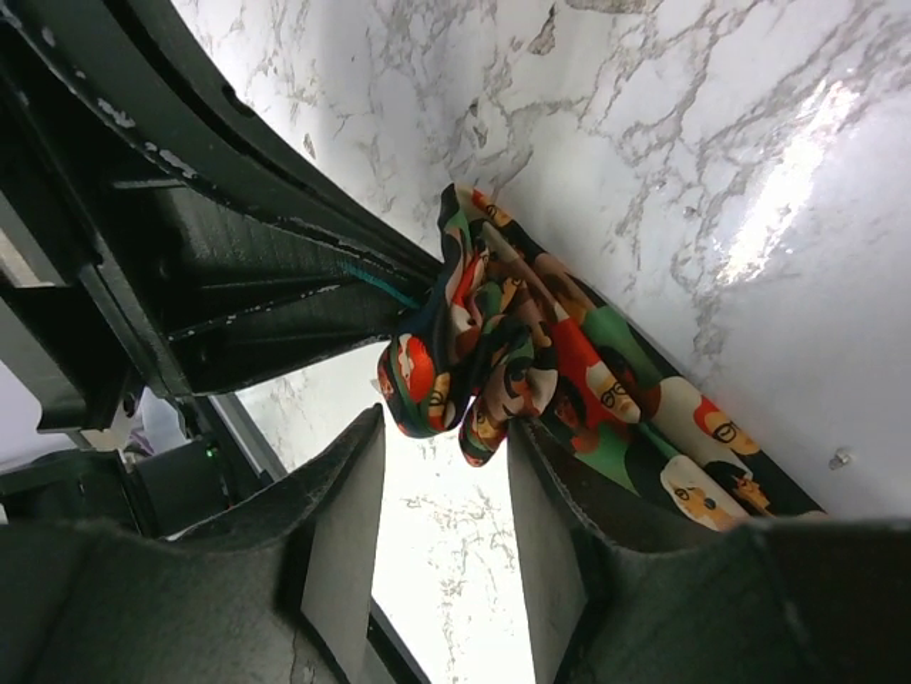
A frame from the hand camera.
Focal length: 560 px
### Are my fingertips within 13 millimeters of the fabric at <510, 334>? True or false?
false

